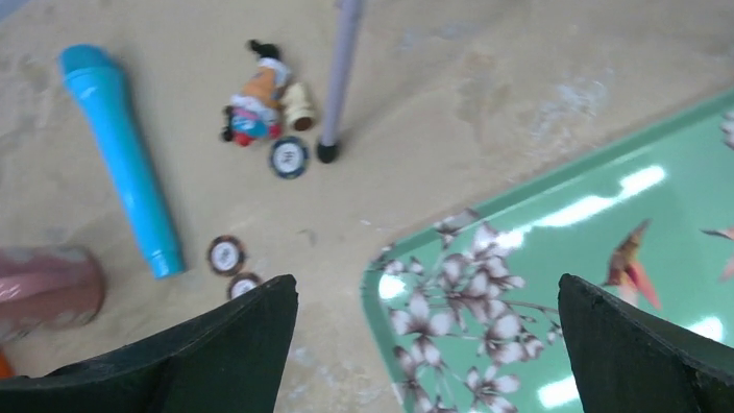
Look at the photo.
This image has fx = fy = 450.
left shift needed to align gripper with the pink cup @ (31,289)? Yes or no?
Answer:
yes
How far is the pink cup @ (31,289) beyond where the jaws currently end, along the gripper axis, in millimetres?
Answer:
132 millimetres
